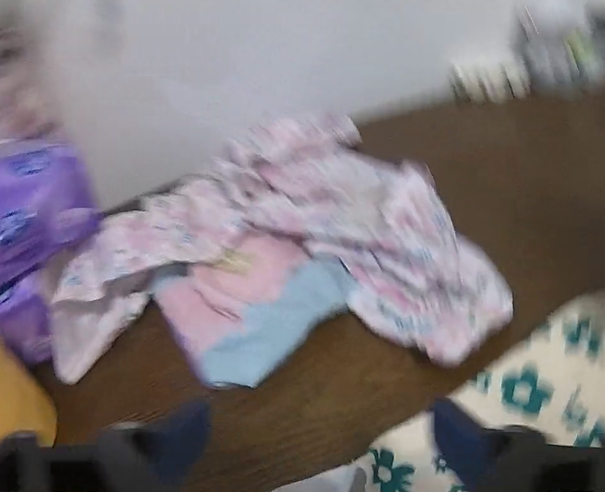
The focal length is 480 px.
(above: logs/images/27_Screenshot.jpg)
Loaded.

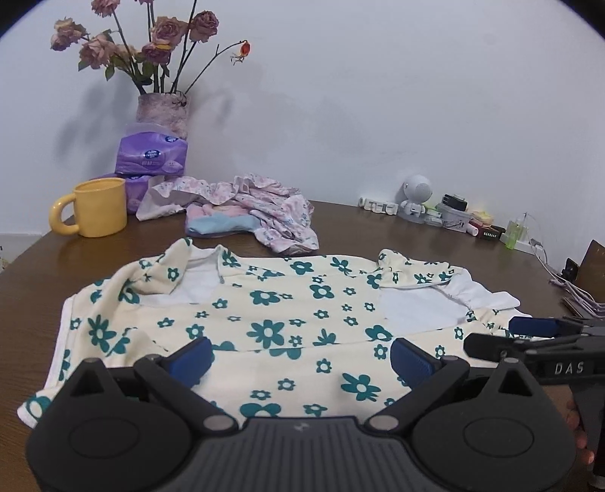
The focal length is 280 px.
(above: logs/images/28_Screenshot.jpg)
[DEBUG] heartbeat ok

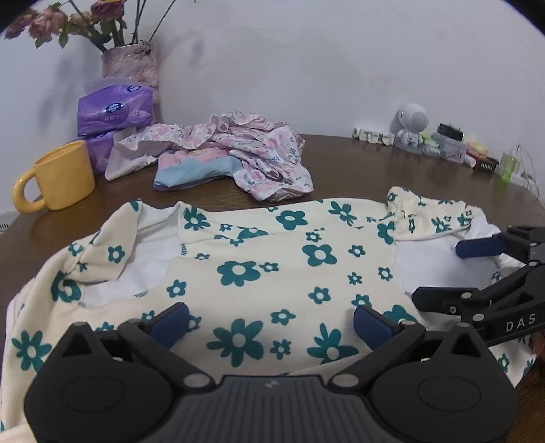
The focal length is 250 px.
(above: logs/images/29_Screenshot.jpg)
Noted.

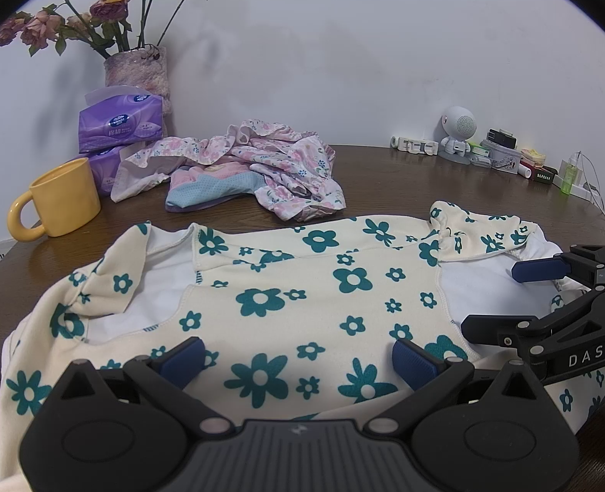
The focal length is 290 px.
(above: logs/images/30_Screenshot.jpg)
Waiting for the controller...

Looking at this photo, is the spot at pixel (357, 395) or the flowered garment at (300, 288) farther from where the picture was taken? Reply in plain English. The flowered garment at (300, 288), I'd say.
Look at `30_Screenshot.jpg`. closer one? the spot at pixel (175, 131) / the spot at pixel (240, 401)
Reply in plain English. The closer one is the spot at pixel (240, 401).
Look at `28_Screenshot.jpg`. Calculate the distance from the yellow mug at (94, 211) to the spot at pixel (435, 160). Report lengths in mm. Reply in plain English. Around 864 mm, point to point.
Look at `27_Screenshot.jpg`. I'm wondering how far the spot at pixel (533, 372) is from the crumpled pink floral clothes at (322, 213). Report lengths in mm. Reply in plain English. Around 187 mm, point to point.
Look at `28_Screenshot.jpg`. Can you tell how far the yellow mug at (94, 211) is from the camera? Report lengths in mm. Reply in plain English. 335 mm.
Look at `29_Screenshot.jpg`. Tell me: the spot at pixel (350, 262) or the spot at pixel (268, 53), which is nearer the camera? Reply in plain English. It looks like the spot at pixel (350, 262) is nearer.
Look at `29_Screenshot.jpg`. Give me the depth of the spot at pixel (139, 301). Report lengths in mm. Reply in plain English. Around 153 mm.
